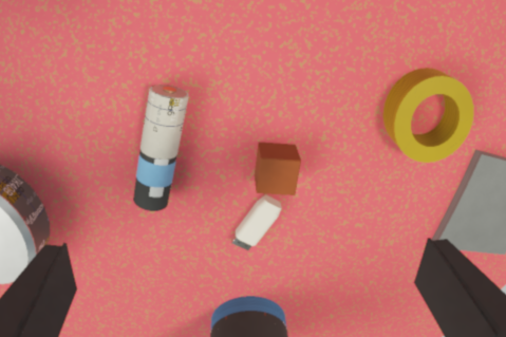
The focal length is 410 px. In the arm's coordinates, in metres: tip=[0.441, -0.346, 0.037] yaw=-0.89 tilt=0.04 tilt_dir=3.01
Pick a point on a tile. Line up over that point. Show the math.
Tile: pixel (491, 203)
Where the gripper would land: (241, 113)
Gap right in the image: about 0.178 m
Gap up in the image: about -0.060 m
Image right, in the arm's axes = (cos(yaw), sin(yaw)) = (cos(-0.89), sin(-0.89)) = (0.629, -0.777)
Image up, in the arm's axes = (-sin(yaw), cos(yaw)) = (0.777, 0.629)
Move = gap right * image right + gap up * image up = 0.178 * (0.629, -0.777) + (-0.060) * (0.777, 0.629) = (0.065, -0.176) m
New position = tip + move = (0.441, -0.346) + (0.065, -0.176) = (0.506, -0.522) m
Distance to move = sqrt(0.065^2 + (-0.176)^2) = 0.188 m
Lined up already (within 0.02 m)? 0.188 >= 0.02, so no
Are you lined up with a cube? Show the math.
Cube: pixel (277, 168)
Where the gripper would land: (241, 113)
Gap right in the image: about 0.019 m
Gap up in the image: about -0.022 m
Image right, in the arm's axes = (cos(yaw), sin(yaw)) = (cos(-0.89), sin(-0.89)) = (0.629, -0.777)
Image up, in the arm's axes = (-sin(yaw), cos(yaw)) = (0.777, 0.629)
Move = gap right * image right + gap up * image up = 0.019 * (0.629, -0.777) + (-0.022) * (0.777, 0.629) = (-0.005, -0.029) m
New position = tip + move = (0.441, -0.346) + (-0.005, -0.029) = (0.436, -0.375) m
Distance to move = sqrt((-0.005)^2 + (-0.029)^2) = 0.029 m
Lined up (within 0.02 m)? 0.029 >= 0.02, so no
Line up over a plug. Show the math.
Plug: pixel (257, 222)
Where the gripper would land: (241, 113)
Gap right in the image: about 0.011 m
Gap up in the image: about -0.066 m
Image right, in the arm's axes = (cos(yaw), sin(yaw)) = (cos(-0.89), sin(-0.89)) = (0.629, -0.777)
Image up, in the arm's axes = (-sin(yaw), cos(yaw)) = (0.777, 0.629)
Move = gap right * image right + gap up * image up = 0.011 * (0.629, -0.777) + (-0.066) * (0.777, 0.629) = (-0.044, -0.050) m
New position = tip + move = (0.441, -0.346) + (-0.044, -0.050) = (0.397, -0.396) m
Distance to move = sqrt((-0.044)^2 + (-0.050)^2) = 0.067 m
Lined up already (within 0.02 m)? 0.067 >= 0.02, so no
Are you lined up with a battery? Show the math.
Battery: pixel (160, 146)
Where the gripper would land: (241, 113)
Gap right in the image: about -0.043 m
Gap up in the image: about -0.012 m
Image right, in the arm's axes = (cos(yaw), sin(yaw)) = (cos(-0.89), sin(-0.89)) = (0.629, -0.777)
Image up, in the arm's axes = (-sin(yaw), cos(yaw)) = (0.777, 0.629)
Move = gap right * image right + gap up * image up = -0.043 * (0.629, -0.777) + (-0.012) * (0.777, 0.629) = (-0.036, 0.026) m
New position = tip + move = (0.441, -0.346) + (-0.036, 0.026) = (0.405, -0.320) m
Distance to move = sqrt((-0.036)^2 + 0.026^2) = 0.044 m
Lined up (within 0.02 m)? 0.044 >= 0.02, so no
